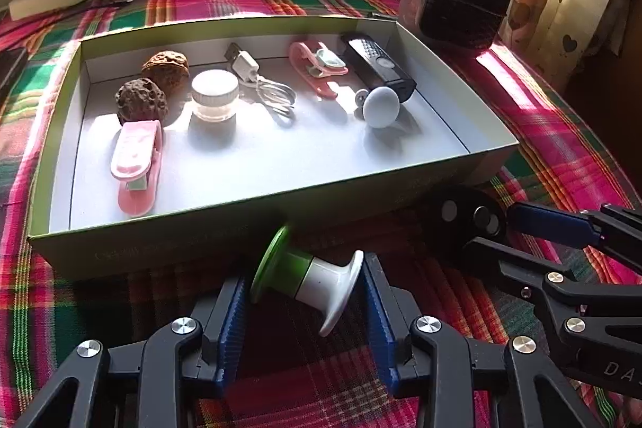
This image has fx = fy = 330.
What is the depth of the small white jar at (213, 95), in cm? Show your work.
True size ~ 2.5 cm
Opposite edges: (192, 95), (238, 95)
Apparent size = 238 - 192 = 46 px
Distance = focal length * true size / apparent size = 330 * 2.5 / 46 = 17.9 cm
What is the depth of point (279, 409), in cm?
9.7
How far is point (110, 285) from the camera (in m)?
0.113
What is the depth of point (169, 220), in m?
0.100
